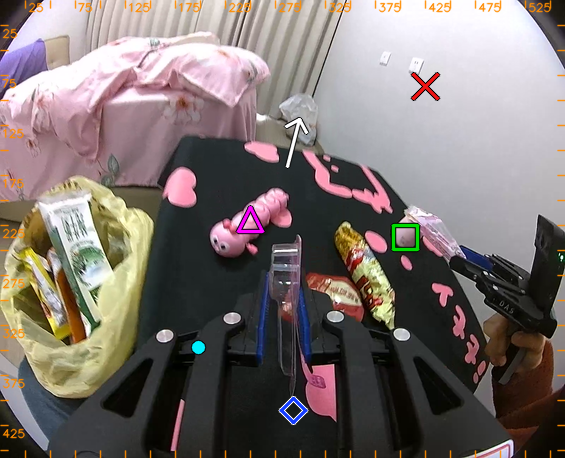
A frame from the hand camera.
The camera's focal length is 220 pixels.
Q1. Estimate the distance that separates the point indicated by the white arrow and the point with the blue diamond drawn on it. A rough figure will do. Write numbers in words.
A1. one hundred ninety centimetres

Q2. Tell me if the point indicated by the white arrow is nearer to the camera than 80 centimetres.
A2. nope

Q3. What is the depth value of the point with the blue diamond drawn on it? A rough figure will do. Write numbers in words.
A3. thirteen centimetres

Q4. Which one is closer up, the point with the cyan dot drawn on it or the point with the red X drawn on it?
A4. the point with the cyan dot drawn on it

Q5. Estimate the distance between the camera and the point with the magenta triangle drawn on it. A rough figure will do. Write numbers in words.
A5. twenty-four centimetres

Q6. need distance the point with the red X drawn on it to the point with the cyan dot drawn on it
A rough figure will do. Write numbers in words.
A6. one hundred fifteen centimetres

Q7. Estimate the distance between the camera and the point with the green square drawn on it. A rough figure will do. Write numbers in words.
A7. thirty-four centimetres

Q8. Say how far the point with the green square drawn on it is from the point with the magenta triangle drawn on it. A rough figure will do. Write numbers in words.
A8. twenty-seven centimetres

